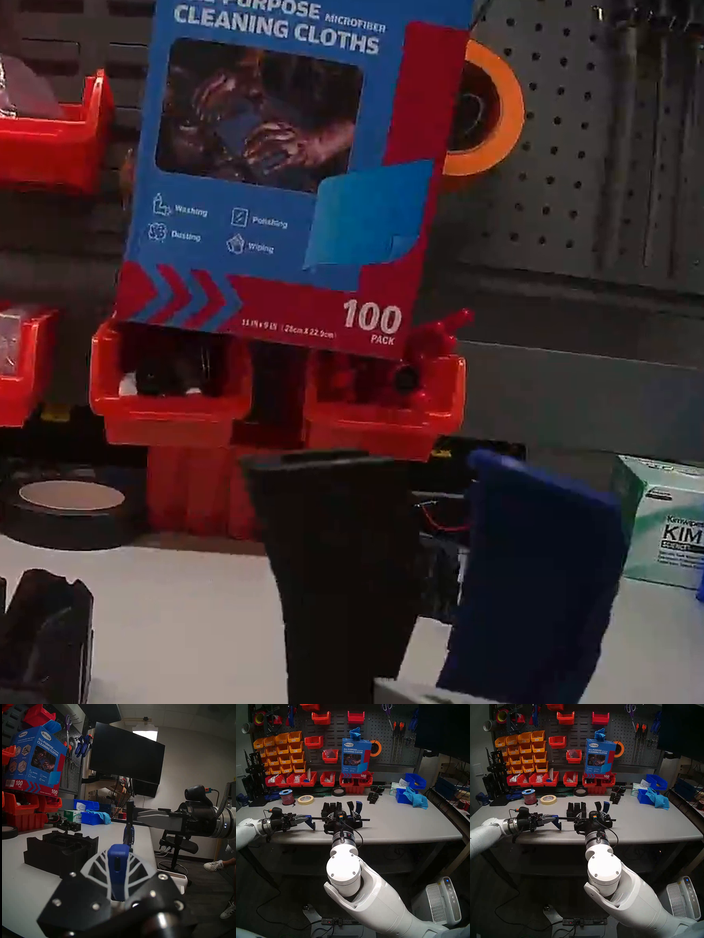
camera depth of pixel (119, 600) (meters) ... 0.419
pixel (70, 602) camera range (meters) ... 0.286
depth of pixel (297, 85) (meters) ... 0.460
